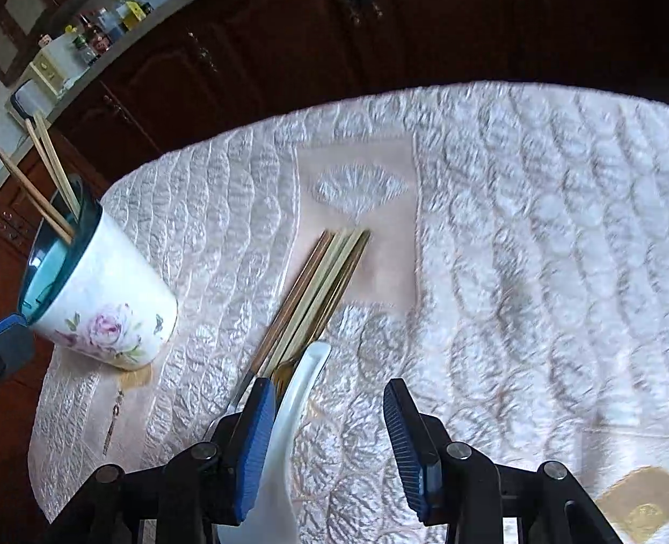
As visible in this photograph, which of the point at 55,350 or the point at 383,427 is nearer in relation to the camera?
the point at 383,427

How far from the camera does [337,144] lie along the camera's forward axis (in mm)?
248

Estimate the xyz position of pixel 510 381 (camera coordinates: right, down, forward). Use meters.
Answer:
(0.091, 0.054, 0.146)

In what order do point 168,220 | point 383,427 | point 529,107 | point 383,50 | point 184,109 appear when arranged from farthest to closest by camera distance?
point 184,109 → point 383,50 → point 168,220 → point 529,107 → point 383,427

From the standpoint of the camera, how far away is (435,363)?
16.6cm

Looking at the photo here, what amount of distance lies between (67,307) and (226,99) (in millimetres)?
840

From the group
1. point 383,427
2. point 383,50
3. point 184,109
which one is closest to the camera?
point 383,427

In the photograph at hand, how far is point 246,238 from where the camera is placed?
0.270 meters

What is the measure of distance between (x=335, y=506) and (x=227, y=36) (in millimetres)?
918

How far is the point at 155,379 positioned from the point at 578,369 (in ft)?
0.956

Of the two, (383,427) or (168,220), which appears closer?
(383,427)

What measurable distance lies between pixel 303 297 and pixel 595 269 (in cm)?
19.2

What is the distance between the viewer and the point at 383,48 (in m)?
0.646

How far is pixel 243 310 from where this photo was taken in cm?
23.2

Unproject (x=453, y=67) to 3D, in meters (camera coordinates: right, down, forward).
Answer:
(0.287, -0.496, 0.648)

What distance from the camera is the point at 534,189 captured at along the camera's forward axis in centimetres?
18.8

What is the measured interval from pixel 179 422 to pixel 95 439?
0.382 feet

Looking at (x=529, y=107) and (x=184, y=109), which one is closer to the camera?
(x=529, y=107)

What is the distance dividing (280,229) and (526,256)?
7.11 inches

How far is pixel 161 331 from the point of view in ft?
0.807

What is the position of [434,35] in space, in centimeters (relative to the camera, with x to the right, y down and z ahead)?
(23.0, -54.5, 58.8)

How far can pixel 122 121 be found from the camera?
875mm

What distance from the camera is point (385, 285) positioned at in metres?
0.203
